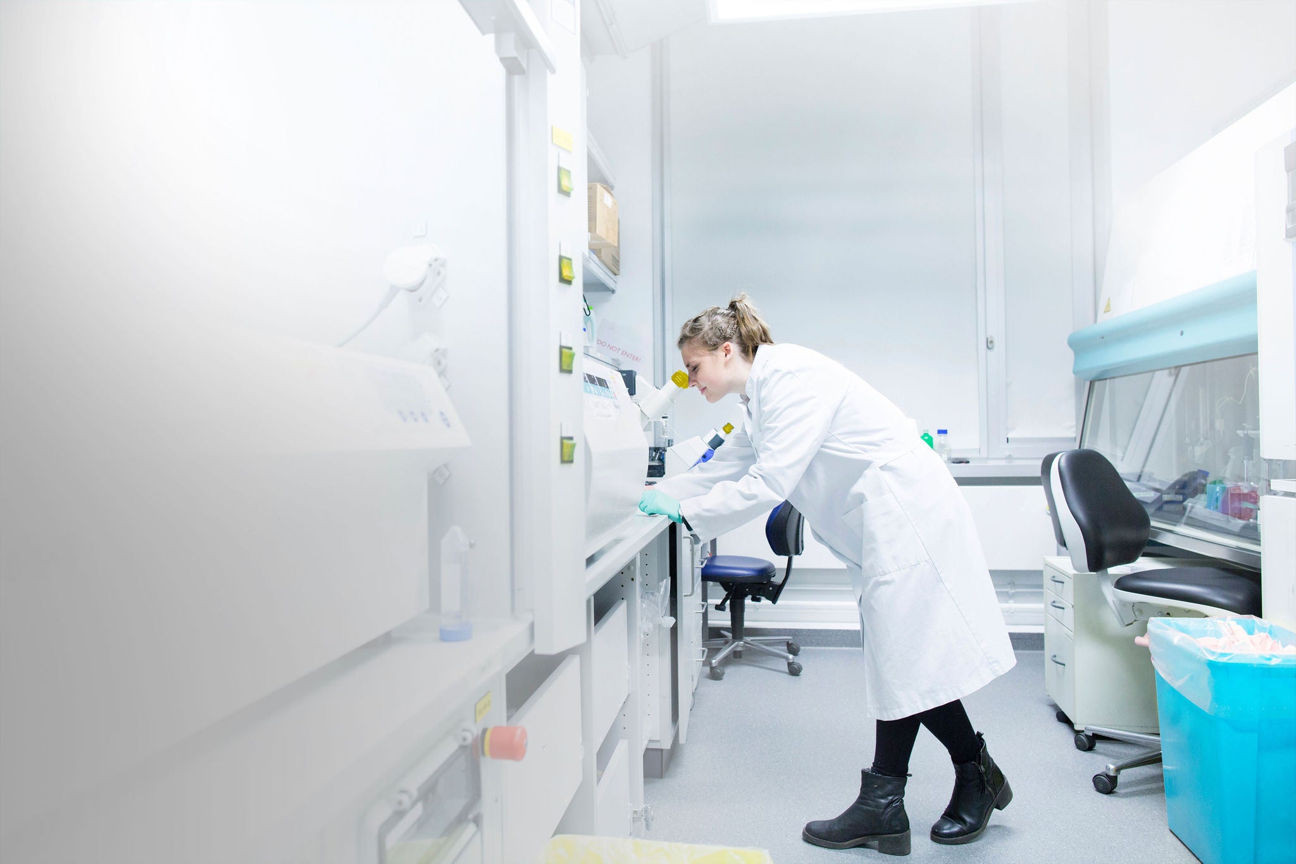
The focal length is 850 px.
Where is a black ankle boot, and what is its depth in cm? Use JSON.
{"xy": [867, 819], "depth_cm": 218.4}
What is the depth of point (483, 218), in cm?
140.5
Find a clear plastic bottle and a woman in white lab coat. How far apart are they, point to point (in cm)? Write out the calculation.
Clear plastic bottle: at (455, 586), depth ≈ 135.2 cm
Woman in white lab coat: at (874, 543), depth ≈ 215.9 cm
Difference in the image plane ≈ 87.7 cm
Depth difference = 215.9 - 135.2 = 80.7 cm
Straight-line distance = sqrt(difference in the image plane^2 + depth difference^2) = sqrt(87.7^2 + 80.7^2) = 119.2 cm
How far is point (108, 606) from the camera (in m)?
0.869
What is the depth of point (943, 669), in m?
2.099
